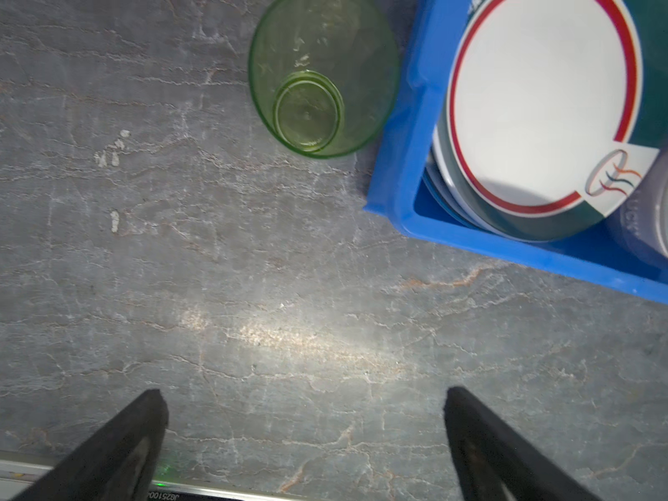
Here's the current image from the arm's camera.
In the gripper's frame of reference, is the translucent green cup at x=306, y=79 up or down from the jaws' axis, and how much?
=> up 9.9 cm
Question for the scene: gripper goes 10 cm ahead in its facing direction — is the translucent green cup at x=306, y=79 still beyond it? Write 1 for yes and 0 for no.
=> 1
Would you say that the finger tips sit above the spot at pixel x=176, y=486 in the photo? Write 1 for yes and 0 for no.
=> 1
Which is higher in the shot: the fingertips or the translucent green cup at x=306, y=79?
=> the translucent green cup at x=306, y=79
